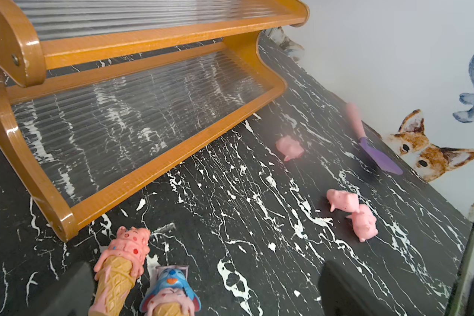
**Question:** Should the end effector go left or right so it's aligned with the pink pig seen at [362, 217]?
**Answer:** Aligning the TCP with the pink pig seen at [362, 217] requires a shift to the right.

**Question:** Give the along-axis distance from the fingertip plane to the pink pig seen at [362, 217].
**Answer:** Projected onto the approach axis, the distance from the fingertips to the pink pig seen at [362, 217] comes to 21.7 cm.

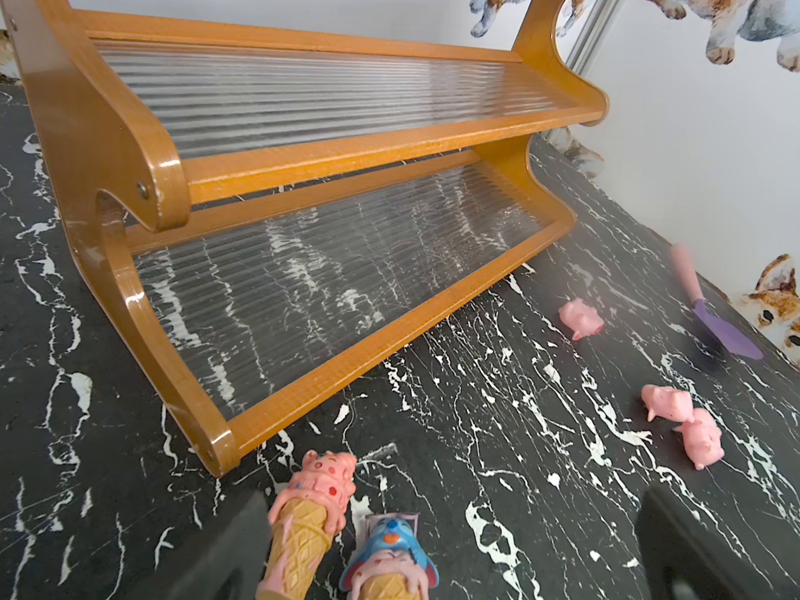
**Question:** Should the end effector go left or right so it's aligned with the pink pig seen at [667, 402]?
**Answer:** Aligning the TCP with the pink pig seen at [667, 402] requires a shift to the right.

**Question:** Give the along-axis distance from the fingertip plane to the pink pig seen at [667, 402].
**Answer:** Projected onto the approach axis, the distance from the fingertips to the pink pig seen at [667, 402] comes to 23.3 cm.

